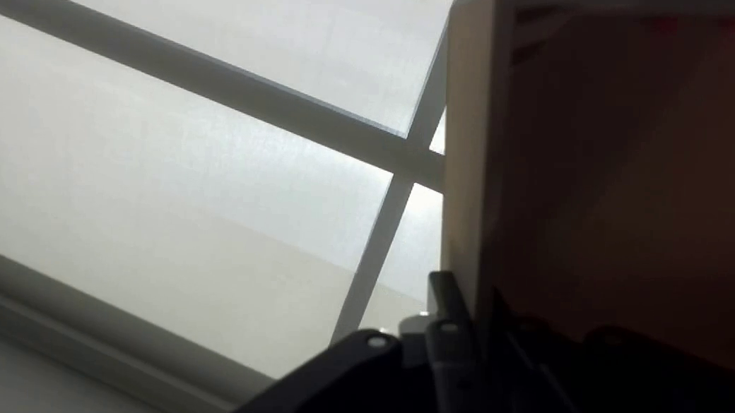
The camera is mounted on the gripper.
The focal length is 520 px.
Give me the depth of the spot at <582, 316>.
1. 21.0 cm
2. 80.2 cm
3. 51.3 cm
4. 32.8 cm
1.
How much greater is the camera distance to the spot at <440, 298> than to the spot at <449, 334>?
2.6 cm
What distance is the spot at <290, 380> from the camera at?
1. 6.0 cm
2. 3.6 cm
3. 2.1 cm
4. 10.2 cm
4.
